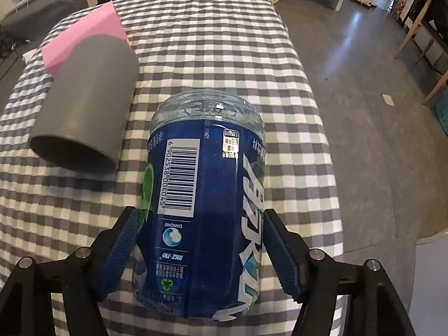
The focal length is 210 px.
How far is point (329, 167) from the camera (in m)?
0.155
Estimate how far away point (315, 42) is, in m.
0.951
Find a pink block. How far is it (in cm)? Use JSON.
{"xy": [103, 21], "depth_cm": 16.7}
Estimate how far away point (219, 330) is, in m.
0.113
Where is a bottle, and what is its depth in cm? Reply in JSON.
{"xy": [199, 237], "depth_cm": 8.1}
